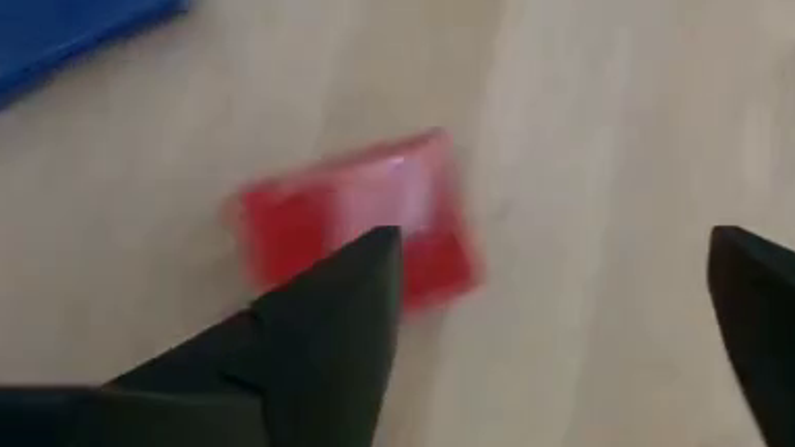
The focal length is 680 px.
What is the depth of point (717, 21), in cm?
23.6
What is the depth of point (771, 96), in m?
0.240
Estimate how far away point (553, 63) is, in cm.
21.6
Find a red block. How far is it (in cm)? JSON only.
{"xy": [388, 185], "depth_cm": 16.9}
